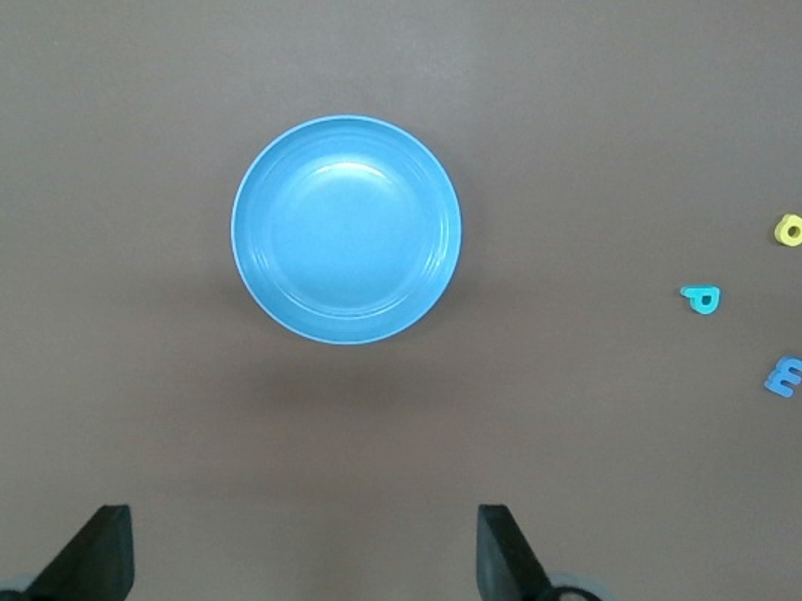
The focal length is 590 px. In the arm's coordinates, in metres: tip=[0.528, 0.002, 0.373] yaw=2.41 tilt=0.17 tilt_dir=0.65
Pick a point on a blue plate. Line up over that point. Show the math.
Blue plate: pixel (346, 222)
Spot straight below the gripper: (345, 258)
Gap right in the picture ≈ 0.002 m
Gap up in the picture ≈ 0.032 m
Picture right, in the arm's axes = (cos(yaw), sin(yaw)) = (cos(2.41), sin(2.41)) = (-0.744, 0.668)
Picture up, in the arm's axes = (-sin(yaw), cos(yaw)) = (-0.668, -0.744)
Move = gap right × picture right + gap up × picture up = 0.002 × (-0.744, 0.668) + 0.032 × (-0.668, -0.744) = (-0.023, -0.022) m
Goal = tip + move = (0.528, 0.002) + (-0.023, -0.022) = (0.505, -0.020) m
Length of the move = √((-0.023)² + (-0.022)²) = 0.032 m
Lined up before moving (within 0.02 m)? 0.032 ≥ 0.02, so no
